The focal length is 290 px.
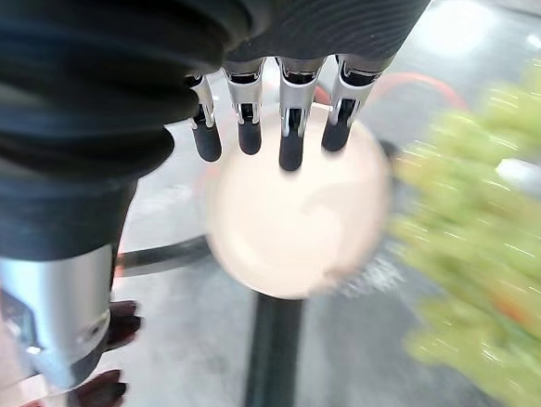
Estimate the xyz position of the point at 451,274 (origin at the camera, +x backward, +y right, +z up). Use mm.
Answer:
(-203, 123, -49)

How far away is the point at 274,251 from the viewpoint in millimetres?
309

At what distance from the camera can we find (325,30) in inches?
3.07

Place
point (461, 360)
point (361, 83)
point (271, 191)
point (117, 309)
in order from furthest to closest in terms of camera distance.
point (117, 309), point (271, 191), point (461, 360), point (361, 83)

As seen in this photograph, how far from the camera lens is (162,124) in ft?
0.198

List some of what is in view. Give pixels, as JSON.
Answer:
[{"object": "plate", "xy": [294, 216]}, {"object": "grapes", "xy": [483, 244]}]

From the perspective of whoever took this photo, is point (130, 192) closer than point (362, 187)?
Yes

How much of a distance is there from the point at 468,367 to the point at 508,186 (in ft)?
0.404

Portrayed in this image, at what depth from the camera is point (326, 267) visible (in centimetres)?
27.5

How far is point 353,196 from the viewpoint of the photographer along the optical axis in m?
0.272

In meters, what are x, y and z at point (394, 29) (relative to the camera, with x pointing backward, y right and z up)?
(-0.080, 0.033, 0.046)

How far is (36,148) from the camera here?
0.046 meters

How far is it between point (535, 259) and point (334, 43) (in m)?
0.178

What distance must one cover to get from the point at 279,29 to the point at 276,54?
11 mm

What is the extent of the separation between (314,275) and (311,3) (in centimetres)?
24.1

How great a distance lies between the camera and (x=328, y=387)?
0.985 ft

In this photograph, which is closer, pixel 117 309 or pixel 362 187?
pixel 362 187

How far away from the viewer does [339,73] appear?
0.119 meters
